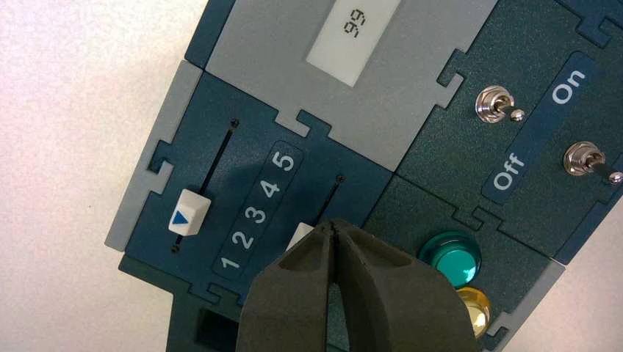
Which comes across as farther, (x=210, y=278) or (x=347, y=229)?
(x=210, y=278)

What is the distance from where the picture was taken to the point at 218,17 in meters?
0.137

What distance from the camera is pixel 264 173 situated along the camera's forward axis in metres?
0.153

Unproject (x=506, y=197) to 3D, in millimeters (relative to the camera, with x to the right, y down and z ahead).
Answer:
(99, 10, 159)

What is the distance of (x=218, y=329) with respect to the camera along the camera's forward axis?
187 mm

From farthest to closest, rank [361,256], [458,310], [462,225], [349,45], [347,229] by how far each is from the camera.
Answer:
[462,225]
[349,45]
[347,229]
[361,256]
[458,310]

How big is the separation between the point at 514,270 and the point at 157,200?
188 mm

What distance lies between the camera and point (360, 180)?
155mm

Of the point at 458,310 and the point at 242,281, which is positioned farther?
the point at 242,281

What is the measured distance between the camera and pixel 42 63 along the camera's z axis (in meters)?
0.219

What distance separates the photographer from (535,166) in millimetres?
156

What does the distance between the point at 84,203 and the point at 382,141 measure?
0.758ft

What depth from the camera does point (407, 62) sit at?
0.472ft

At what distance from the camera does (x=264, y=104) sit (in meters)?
0.146

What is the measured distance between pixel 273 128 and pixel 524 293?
162mm

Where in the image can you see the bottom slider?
(300, 232)

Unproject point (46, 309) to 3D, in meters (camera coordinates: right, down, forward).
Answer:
(-0.221, 0.111, 0.264)

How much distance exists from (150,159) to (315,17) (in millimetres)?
100
